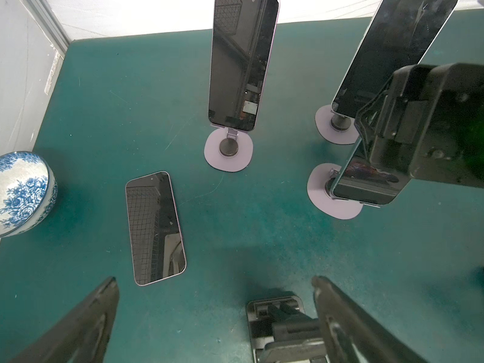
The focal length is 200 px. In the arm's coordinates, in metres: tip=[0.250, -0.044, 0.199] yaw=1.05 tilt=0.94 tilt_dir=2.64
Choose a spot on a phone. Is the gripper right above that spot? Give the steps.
Phone: at (158, 257)
Spot straight below the gripper: (220, 286)
Gap right in the picture ≈ -0.083 m
Gap up in the picture ≈ 0.033 m
Picture right, in the arm's axes = (cos(yaw), sin(yaw)) = (cos(1.05), sin(1.05)) = (0.498, 0.867)
Picture up, in the arm's axes = (-sin(yaw), cos(yaw)) = (-0.867, 0.498)
Move = gap right × picture right + gap up × picture up = -0.083 × (0.498, 0.867) + 0.033 × (-0.867, 0.498) = (-0.070, -0.056) m
Goal = tip + move = (0.250, -0.044) + (-0.070, -0.056) = (0.180, -0.100) m
Length of the move = √((-0.070)² + (-0.056)²) = 0.090 m
Lined up (within 0.02 m)? 0.090 ≥ 0.02, so no
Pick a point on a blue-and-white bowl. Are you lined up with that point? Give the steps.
Blue-and-white bowl: at (7, 198)
Spot straight below the gripper: (220, 286)
Gap right in the picture ≈ -0.325 m
Gap up in the picture ≈ 0.114 m
Picture right, in the arm's axes = (cos(yaw), sin(yaw)) = (cos(1.05), sin(1.05)) = (0.498, 0.867)
Picture up, in the arm's axes = (-sin(yaw), cos(yaw)) = (-0.867, 0.498)
Move = gap right × picture right + gap up × picture up = -0.325 × (0.498, 0.867) + 0.114 × (-0.867, 0.498) = (-0.261, -0.225) m
Goal = tip + move = (0.250, -0.044) + (-0.261, -0.225) = (-0.011, -0.269) m
Length of the move = √((-0.261)² + (-0.225)²) = 0.345 m
Lined up (within 0.02 m)? 0.345 ≥ 0.02, so no
